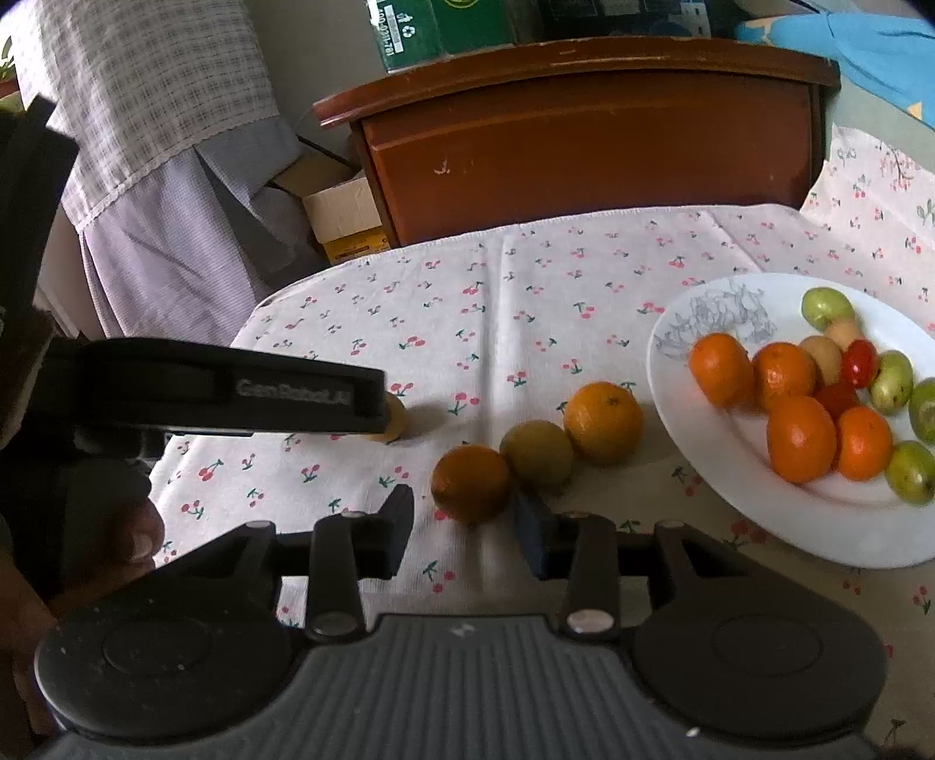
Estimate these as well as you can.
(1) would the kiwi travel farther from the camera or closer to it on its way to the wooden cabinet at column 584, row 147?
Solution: farther
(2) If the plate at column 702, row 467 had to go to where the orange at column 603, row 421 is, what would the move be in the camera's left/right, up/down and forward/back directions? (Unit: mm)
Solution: left 34, up 16, forward 21
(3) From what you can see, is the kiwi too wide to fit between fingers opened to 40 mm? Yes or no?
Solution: No
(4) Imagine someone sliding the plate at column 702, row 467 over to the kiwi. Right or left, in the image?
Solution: left
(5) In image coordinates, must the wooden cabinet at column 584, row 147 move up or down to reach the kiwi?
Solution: down
